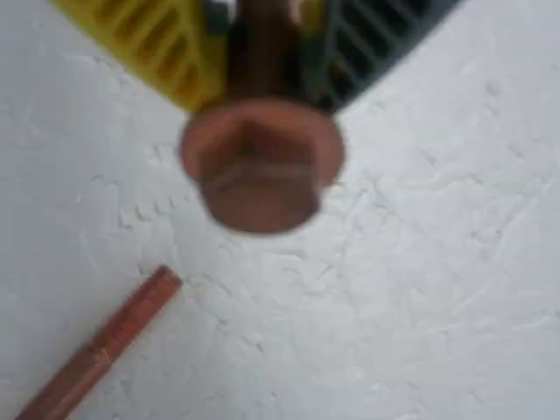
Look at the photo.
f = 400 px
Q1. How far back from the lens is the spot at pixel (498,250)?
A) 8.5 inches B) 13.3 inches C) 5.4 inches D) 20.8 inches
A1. A

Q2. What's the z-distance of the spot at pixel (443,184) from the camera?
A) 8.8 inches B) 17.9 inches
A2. A

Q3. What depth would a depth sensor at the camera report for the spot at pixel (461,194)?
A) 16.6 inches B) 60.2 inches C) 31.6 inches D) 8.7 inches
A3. D

